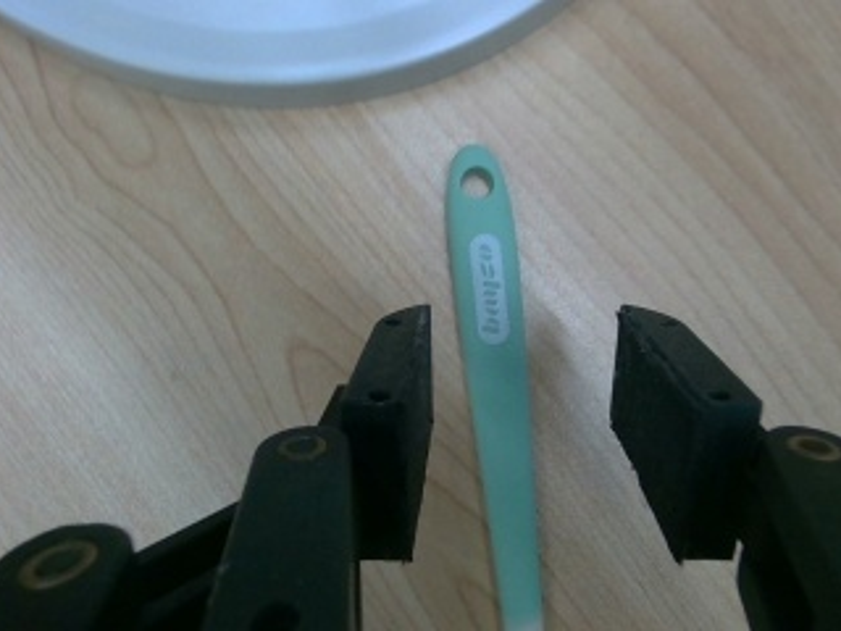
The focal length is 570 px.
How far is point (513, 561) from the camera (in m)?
0.132
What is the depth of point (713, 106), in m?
0.139
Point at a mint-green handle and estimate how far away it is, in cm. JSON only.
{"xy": [479, 214], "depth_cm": 13.0}
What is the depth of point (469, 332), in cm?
13.0
